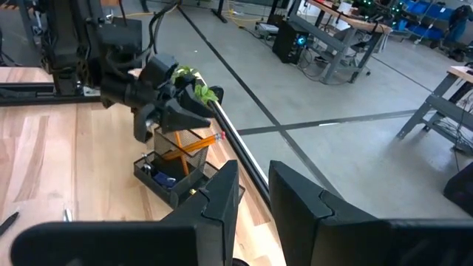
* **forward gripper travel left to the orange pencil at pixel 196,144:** 13 inches.
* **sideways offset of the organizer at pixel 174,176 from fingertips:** Left by 5 inches.
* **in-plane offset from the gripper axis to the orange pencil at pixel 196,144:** Left by 3 inches / down by 5 inches.
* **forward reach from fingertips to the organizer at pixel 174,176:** 13 inches.
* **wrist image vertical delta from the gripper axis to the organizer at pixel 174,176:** Down by 8 inches.
